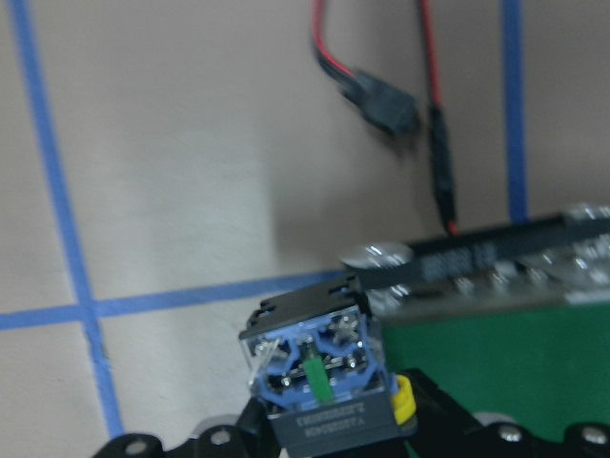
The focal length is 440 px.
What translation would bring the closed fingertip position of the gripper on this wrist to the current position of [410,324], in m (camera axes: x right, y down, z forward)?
(0.027, -0.021, 0.010)

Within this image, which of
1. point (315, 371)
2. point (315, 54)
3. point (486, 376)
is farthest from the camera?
point (315, 54)

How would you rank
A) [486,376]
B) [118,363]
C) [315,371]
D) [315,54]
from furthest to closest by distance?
1. [118,363]
2. [315,54]
3. [486,376]
4. [315,371]

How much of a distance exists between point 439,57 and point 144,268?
0.19 m

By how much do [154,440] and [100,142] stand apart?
0.564ft

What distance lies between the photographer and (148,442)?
104 millimetres

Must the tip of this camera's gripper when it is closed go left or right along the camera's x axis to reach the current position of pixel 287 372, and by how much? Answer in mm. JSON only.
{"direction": "left", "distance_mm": 18}

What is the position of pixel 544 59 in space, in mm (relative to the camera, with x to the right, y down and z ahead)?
(118, -85, 220)

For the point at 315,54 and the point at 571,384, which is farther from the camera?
the point at 315,54

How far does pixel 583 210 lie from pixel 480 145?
0.06m

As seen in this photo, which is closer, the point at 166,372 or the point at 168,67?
the point at 168,67

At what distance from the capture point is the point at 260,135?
0.23 meters

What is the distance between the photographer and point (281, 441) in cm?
11.7

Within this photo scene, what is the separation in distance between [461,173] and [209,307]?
6.06 inches

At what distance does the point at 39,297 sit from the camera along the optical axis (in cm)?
24.6

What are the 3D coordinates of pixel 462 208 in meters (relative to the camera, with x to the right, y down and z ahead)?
(0.082, -0.012, 0.233)

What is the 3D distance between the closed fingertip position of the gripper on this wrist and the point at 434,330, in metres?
0.04

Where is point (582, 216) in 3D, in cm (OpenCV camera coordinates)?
(12.0, -0.6, 19.3)

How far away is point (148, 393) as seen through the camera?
25.6 centimetres

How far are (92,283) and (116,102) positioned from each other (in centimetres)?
9.9

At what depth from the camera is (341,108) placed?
22.5 centimetres

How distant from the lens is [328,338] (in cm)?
11.4

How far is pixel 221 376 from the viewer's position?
0.831ft

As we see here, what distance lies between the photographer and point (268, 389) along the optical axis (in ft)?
0.38

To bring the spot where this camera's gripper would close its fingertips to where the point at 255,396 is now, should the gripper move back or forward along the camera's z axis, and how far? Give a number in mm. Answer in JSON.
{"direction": "back", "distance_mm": 33}

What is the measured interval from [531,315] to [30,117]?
253mm

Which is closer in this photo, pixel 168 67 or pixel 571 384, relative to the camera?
pixel 571 384
